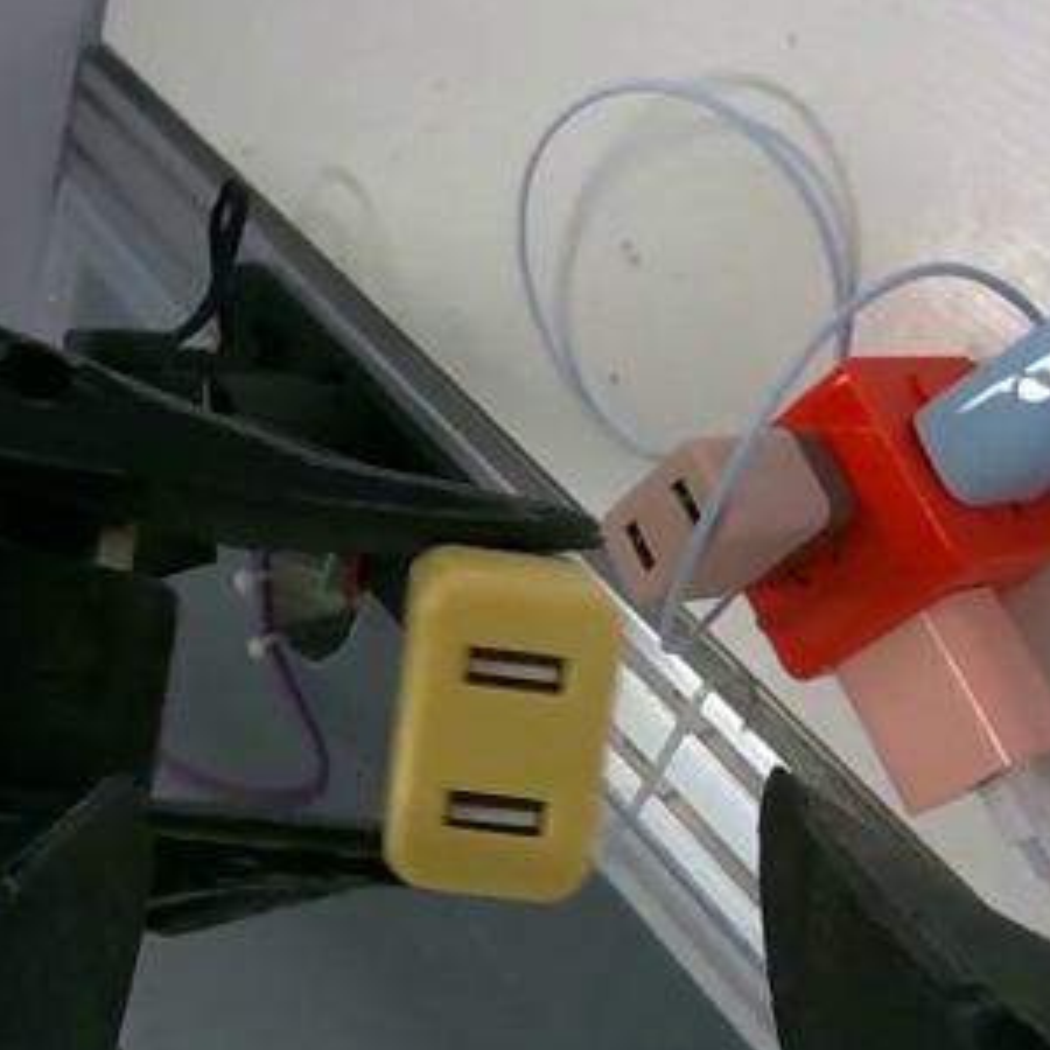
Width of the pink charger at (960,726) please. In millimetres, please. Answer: Just about 43 mm.
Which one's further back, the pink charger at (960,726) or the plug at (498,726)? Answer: The more distant is the pink charger.
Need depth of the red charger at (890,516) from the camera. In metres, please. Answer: Somewhere near 0.317 m.
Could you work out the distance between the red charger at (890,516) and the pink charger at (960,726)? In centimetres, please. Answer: My estimate is 5.2 cm.
